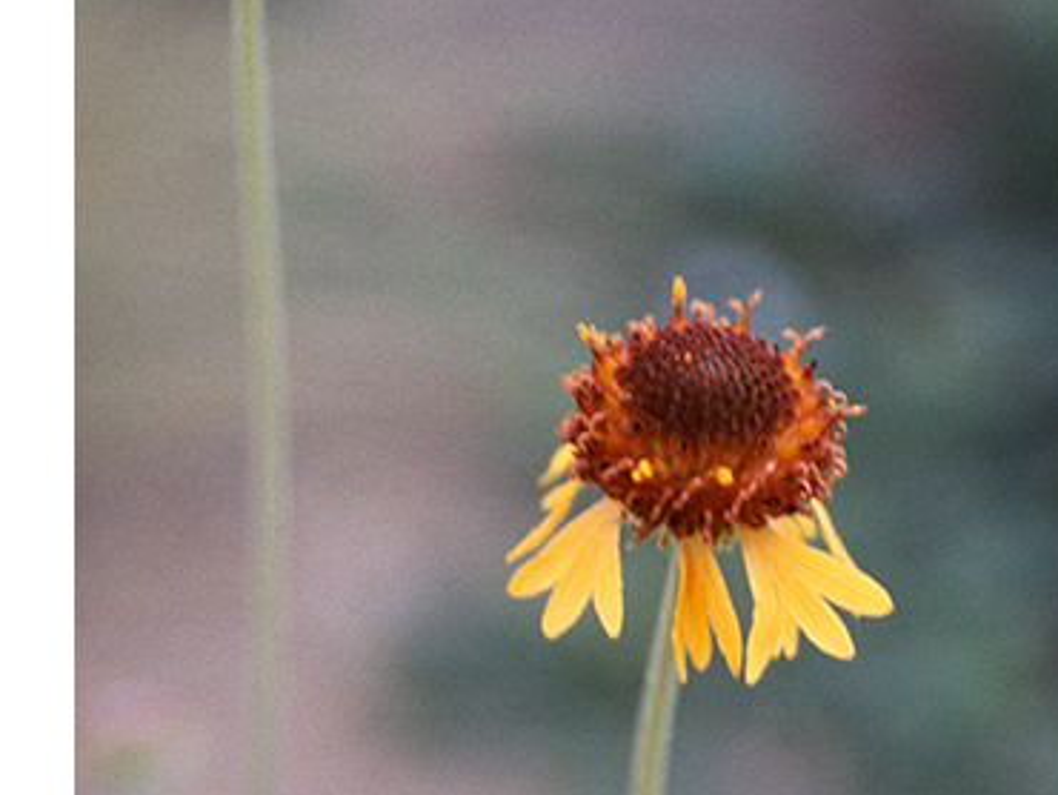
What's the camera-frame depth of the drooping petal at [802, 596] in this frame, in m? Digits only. 0.18
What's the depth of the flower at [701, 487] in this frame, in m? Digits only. 0.17
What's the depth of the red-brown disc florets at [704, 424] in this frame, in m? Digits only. 0.17
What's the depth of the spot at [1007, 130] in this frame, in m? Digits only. 0.19
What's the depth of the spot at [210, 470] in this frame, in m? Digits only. 0.19
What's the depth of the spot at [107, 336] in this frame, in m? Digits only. 0.19
